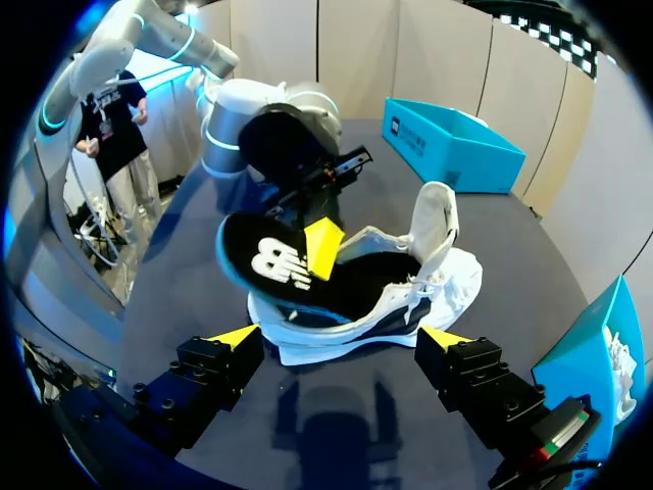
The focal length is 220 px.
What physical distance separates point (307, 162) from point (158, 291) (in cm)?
32.2

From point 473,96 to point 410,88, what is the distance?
59.0cm

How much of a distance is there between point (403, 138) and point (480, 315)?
48.4 centimetres

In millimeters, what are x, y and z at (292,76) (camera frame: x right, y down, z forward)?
(-364, -1332, 1202)

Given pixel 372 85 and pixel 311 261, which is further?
pixel 372 85

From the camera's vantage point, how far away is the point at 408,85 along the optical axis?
1347mm

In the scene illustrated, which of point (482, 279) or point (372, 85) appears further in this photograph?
point (372, 85)

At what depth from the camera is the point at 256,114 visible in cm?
15.0

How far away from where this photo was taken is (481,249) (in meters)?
0.34

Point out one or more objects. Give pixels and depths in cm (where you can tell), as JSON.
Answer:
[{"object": "insole", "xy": [267, 260], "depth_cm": 12.2}, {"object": "shoe", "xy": [388, 307]}]

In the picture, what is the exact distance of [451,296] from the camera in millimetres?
238

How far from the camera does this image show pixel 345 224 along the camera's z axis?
365 mm

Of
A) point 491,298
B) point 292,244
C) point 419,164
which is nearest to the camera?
point 292,244

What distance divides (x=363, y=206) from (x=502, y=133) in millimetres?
2048

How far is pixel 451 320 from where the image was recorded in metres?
0.24

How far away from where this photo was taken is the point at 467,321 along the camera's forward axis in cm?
25.1

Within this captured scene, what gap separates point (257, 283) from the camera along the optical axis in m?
0.11

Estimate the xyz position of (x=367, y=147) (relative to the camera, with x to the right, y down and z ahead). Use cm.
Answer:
(8.2, -30.9, 58.5)
